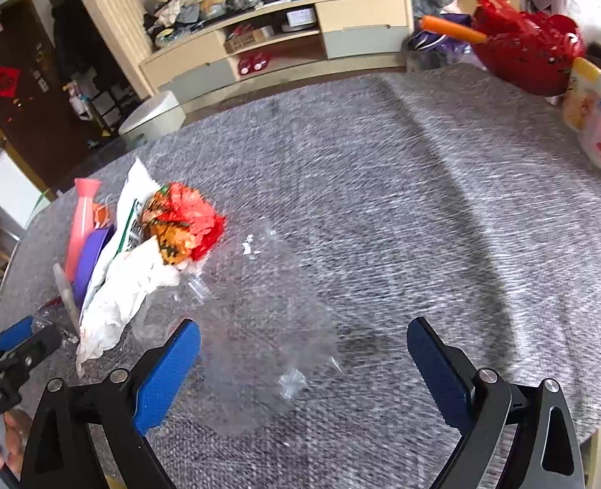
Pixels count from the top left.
**How far is the spot at pixel (199, 54) from where the picture was taken, in cm? Number only.**
104.5

**How far is the spot at pixel (390, 259) from where the picture was taken, in cm? Number only.**
14.0

**How far is the spot at pixel (404, 402) from where the picture was taken, in cm? Number only.**
9.8

**How far is the spot at pixel (255, 464) from where the picture was taken, in cm? Number only.**
9.4

**How far is the spot at pixel (251, 188) from where the picture was taken, in cm? Number only.**
20.0

**How far is the spot at pixel (117, 174) from where the picture was taken, in cm? Number only.**
30.0

